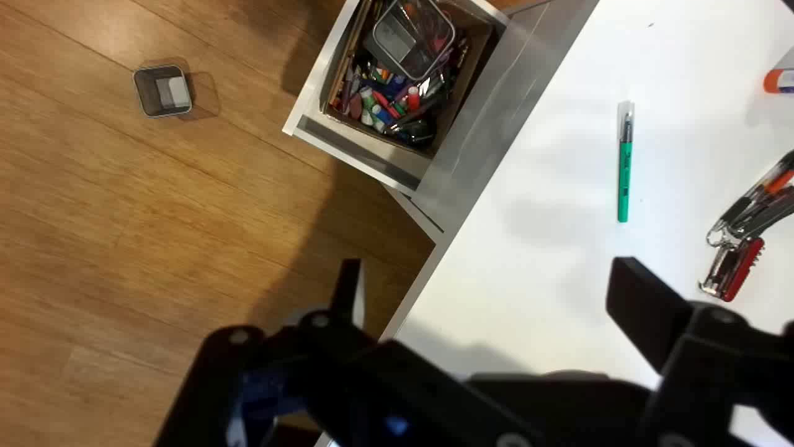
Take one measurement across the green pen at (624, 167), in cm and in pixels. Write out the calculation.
Real span ~ 12.8 cm
Edges: (621, 222), (628, 105)
Span in pixels = sqrt((628 - 621)**2 + (222 - 105)**2) = 117 px
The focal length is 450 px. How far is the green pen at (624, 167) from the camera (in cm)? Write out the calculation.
Depth = focal length * real span / span in pixels = 450 * 12.8 / 117 = 49.2 cm
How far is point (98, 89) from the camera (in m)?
1.01
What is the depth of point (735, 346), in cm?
10.3
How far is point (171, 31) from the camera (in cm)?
101.7
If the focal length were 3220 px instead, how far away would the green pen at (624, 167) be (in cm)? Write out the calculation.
Depth = focal length * real span / span in pixels = 3220 * 12.8 / 117 = 352.3 cm
